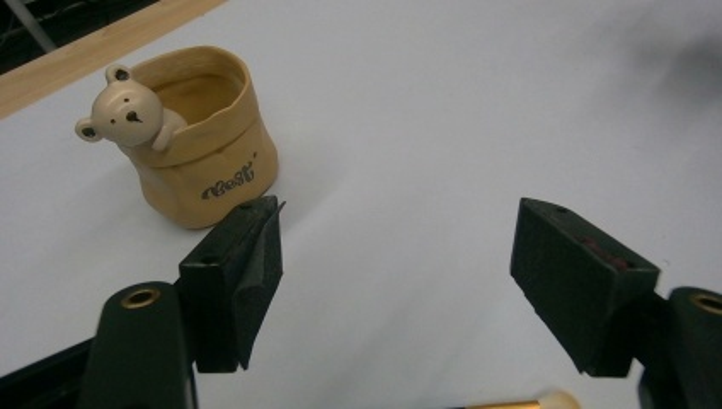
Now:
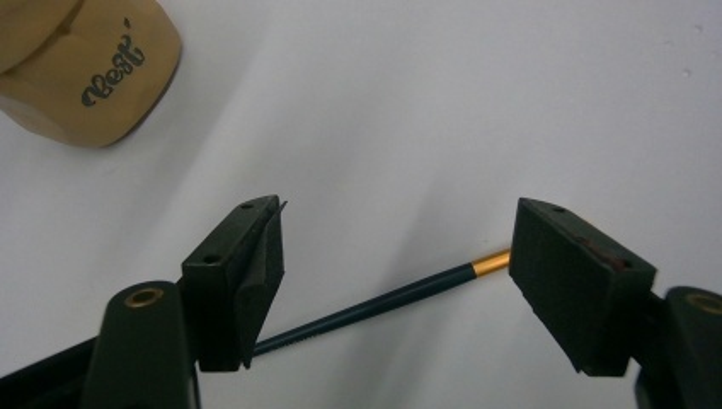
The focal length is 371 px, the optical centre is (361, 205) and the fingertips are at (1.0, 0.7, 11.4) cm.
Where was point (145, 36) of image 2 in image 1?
[260, 165]
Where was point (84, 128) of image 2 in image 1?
[190, 212]
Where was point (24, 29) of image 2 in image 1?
[200, 145]
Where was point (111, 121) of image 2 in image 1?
[210, 213]
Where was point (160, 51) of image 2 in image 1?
[264, 176]
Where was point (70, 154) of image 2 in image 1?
[165, 227]
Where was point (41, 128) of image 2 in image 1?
[162, 204]
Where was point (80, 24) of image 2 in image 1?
[230, 149]
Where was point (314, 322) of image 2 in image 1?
out of view
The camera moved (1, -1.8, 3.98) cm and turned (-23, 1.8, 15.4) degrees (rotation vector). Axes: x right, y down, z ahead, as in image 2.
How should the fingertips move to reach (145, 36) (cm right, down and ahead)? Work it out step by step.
In image 1: (260, 165)
Lens distortion: small
Without the rotation = (260, 165) rotated by (23, -1.8, -15.4) degrees = (205, 35)
Shift in x = 205 - 145 = 60 px
Pixels from centre = 205 - 361 = -156 px
Depth = (focal length × move right - pixels from centre × move ahead) / shift = (371 × 1 - (-156) × 3.98) / 60 = (371 - (-620.88)) / 60 = 991.88 / 60 = 16.5 cm
Right of the camera = (x - centre x) × depth / focal length = (145 - 361) × 16.5 / 371 = -9.6 cm
Down from the camera = (y - centre y) × depth / focal length = (36 - 205) × 16.5 / 371 = -7.5 cm
From the fingertips = (right, down, depth) - fingertips = (-9.6, -7.5, 16.5) - (1.0, 0.7, 11.4) = (-10.6, -8.2, 5.1) cm
Between the fingers? no
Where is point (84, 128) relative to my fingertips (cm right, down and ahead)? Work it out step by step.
In image 1: (190, 212)
Lens distortion: small
Without the rotation = (190, 212) rotated by (23, -1.8, -15.4) degrees = (154, 109)
Shift in x = 154 - 84 = 70 px
Pixels from centre = 154 - 361 = -207 px
Depth = (focal length × move right - pixels from centre × move ahead) / shift = (371 × 1 - (-207) × 3.98) / 70 = (371 - (-823.86)) / 70 = 1194.86 / 70 = 17.1 cm
Right of the camera = (x - centre x) × depth / focal length = (84 - 361) × 17.1 / 371 = -12.8 cm
Down from the camera = (y - centre y) × depth / focal length = (128 - 205) × 17.1 / 371 = -3.5 cm
From the fingertips = (right, down, depth) - fingertips = (-12.8, -3.5, 17.1) - (1.0, 0.7, 11.4) = (-13.8, -4.2, 5.7) cm
Between the fingers? no
